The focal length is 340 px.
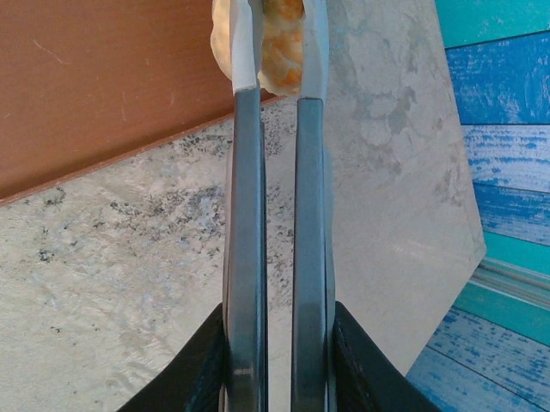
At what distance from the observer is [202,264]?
0.23 meters

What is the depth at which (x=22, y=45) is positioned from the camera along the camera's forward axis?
14.7cm

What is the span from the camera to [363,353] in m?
0.06

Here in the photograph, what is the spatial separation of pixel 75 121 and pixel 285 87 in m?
0.11

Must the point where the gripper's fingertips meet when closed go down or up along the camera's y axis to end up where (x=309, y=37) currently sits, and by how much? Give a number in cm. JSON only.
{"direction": "up", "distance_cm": 8.2}

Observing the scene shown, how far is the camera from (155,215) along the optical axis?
201mm

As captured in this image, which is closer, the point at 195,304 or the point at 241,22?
the point at 241,22

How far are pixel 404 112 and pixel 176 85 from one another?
8.77 inches

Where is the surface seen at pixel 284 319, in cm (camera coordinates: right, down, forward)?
(0.7, 9.7, 28.2)

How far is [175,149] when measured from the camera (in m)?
0.20

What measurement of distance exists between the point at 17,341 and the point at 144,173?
0.353 feet

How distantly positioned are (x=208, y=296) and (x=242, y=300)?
16.7cm

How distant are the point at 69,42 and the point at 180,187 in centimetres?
9.2

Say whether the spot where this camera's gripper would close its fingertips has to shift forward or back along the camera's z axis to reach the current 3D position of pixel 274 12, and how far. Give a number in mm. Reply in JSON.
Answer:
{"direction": "forward", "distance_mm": 23}

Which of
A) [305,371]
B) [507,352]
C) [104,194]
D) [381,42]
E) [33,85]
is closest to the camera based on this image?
[305,371]

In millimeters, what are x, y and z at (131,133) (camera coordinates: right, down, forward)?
(-77, -38, 181)

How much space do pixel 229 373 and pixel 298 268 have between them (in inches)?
1.10

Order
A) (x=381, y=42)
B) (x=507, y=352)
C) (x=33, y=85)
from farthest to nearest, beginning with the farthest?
(x=507, y=352), (x=381, y=42), (x=33, y=85)

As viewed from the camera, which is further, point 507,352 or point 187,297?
point 507,352

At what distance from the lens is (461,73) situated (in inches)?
14.19

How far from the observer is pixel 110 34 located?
0.17 meters

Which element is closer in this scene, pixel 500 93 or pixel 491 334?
pixel 500 93

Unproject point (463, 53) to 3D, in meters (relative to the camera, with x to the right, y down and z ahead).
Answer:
(0.195, -0.156, 0.345)

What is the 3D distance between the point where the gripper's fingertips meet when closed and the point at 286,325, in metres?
0.20

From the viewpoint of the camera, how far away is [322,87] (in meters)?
0.10

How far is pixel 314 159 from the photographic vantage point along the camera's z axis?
0.292 feet

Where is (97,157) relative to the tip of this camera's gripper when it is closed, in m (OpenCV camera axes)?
(-0.093, -0.057, 0.078)
